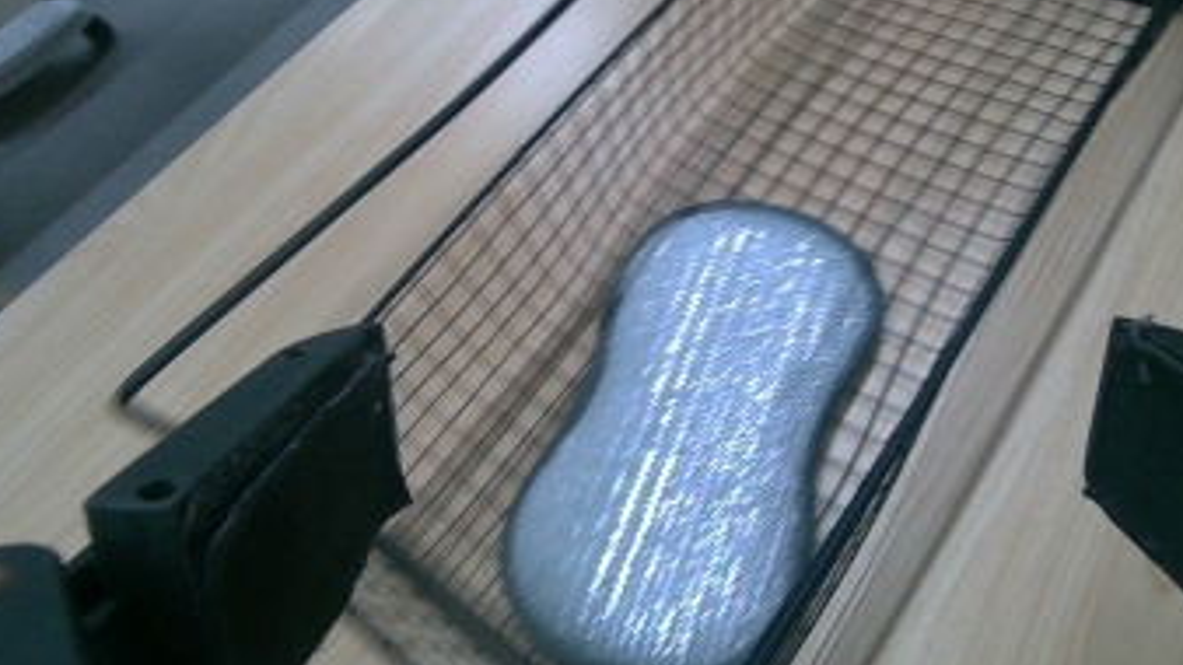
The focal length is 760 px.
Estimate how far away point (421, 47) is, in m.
0.402
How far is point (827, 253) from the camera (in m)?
0.271
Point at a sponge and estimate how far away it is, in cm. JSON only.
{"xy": [701, 428], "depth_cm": 24.8}
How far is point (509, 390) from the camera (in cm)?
28.8
